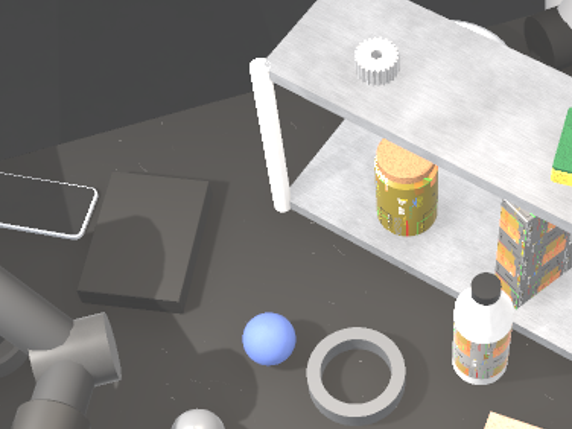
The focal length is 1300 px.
Please report the distance between the lens and pixel <236, 190>. Report lengths in m.
1.53 metres.
Tell me the distance from the viewpoint to pixel <72, 253>. Report lengths in m.
1.51 metres.
Does pixel <394, 408> lie beyond 2 metres of the camera?
No.
